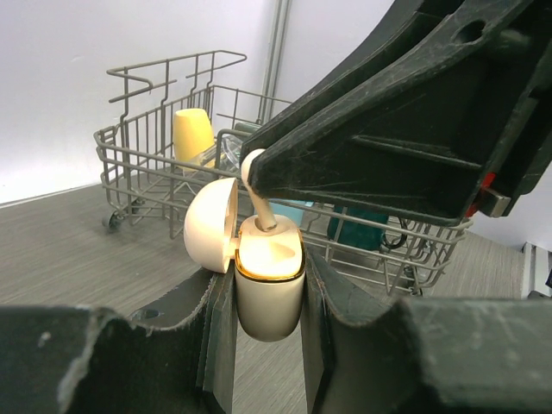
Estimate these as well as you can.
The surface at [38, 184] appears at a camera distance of 598 mm.
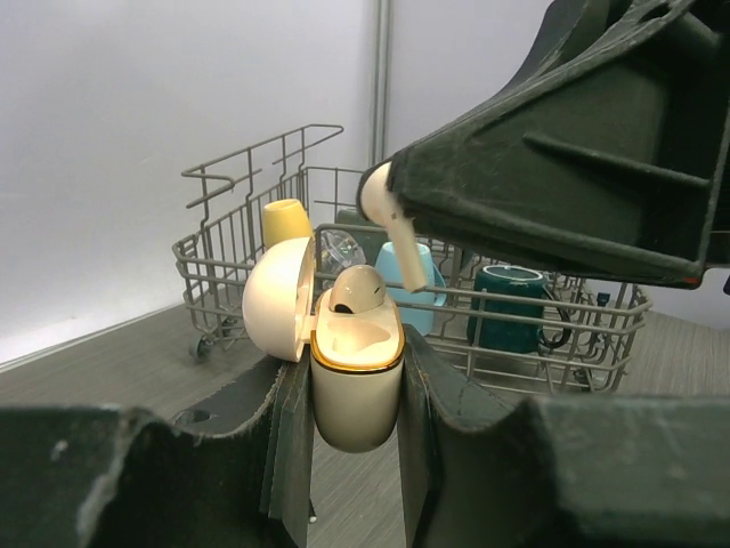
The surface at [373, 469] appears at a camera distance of 414 mm.
